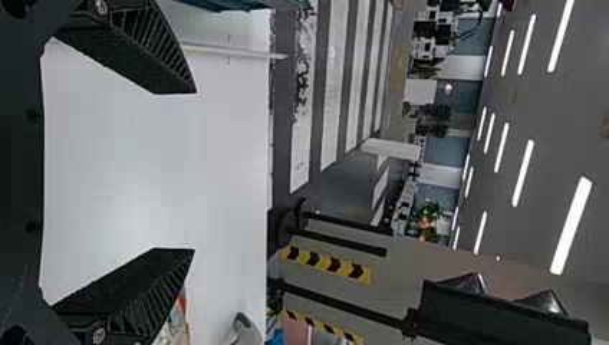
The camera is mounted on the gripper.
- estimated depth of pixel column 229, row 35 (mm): 537
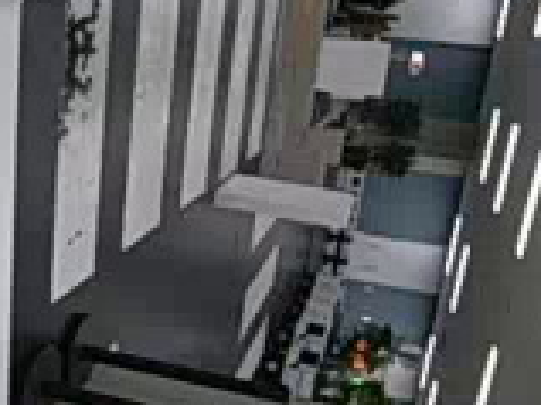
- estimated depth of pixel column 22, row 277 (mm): 2368
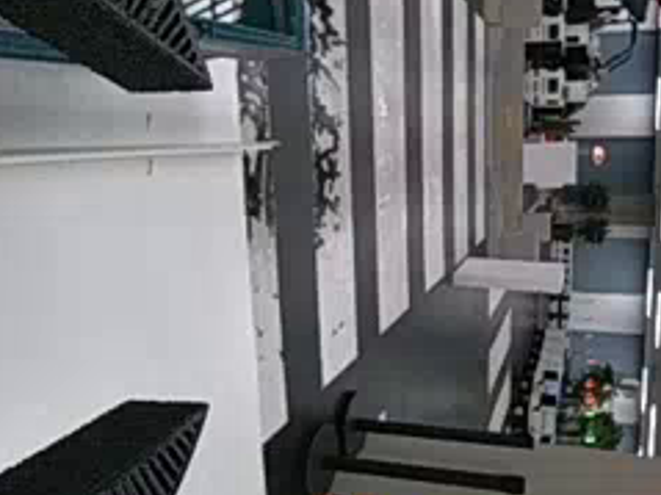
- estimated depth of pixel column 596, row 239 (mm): 12942
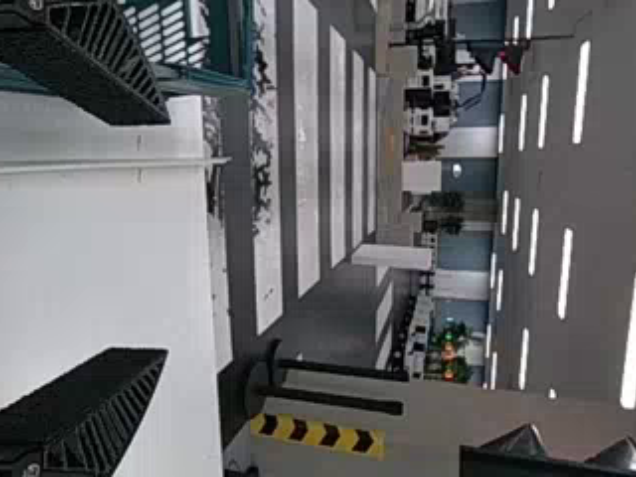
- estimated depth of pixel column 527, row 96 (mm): 9195
